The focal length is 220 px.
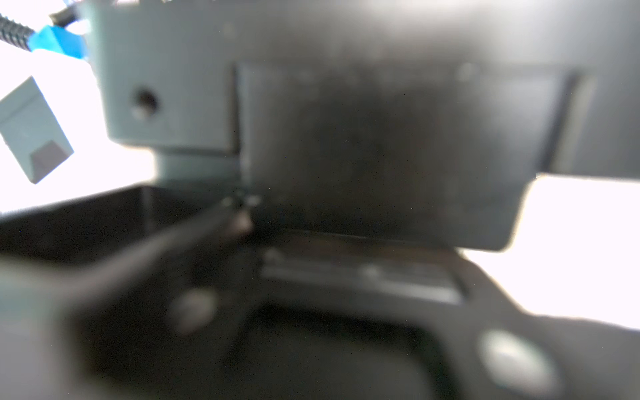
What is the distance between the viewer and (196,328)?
0.032m

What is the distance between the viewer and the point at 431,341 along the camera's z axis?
1.22 inches

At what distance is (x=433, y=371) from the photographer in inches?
1.16

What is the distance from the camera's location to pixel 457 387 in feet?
0.097

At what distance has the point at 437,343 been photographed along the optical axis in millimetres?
31

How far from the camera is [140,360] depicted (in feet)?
0.096
